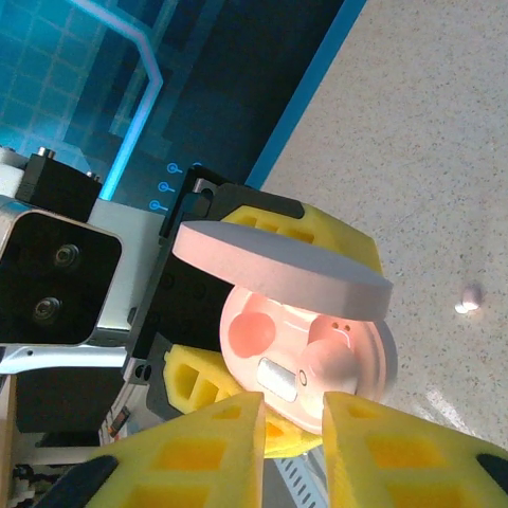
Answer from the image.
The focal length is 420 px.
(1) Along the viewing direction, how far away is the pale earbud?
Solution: 10.7cm.
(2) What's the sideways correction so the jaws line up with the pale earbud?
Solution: Right by 0.9cm.
